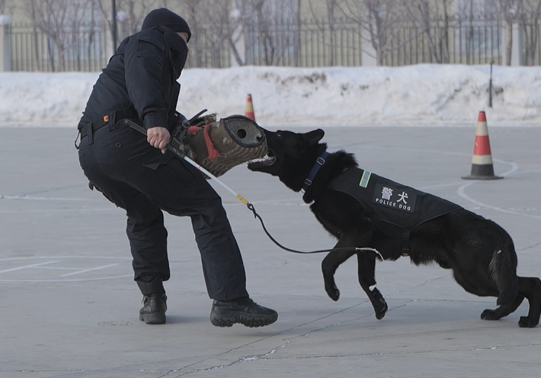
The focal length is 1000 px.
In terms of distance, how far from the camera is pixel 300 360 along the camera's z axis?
464 cm

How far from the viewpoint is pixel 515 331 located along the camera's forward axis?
5.21 m

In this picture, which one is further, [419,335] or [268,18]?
[268,18]

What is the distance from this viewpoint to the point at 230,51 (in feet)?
119

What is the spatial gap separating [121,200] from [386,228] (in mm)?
1442

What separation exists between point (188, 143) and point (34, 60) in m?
35.9

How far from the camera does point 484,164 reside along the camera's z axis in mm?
12314

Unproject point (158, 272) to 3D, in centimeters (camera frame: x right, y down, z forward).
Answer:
(-63, 47, 563)

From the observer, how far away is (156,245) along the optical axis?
5.61m

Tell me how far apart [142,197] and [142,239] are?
276 mm

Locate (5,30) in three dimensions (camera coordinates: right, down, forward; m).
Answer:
(-9.87, -5.91, 37.26)

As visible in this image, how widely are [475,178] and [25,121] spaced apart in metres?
16.3

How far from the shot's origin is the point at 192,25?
3473 cm

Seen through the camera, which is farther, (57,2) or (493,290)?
(57,2)

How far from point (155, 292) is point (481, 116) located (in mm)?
7983

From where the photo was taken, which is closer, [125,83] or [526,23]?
[125,83]

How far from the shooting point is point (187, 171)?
515 centimetres

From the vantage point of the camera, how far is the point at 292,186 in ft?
18.6

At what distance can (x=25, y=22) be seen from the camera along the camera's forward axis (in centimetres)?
3947

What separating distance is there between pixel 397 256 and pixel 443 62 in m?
29.6

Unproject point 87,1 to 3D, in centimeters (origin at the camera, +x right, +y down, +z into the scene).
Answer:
(-672, -689, 3667)
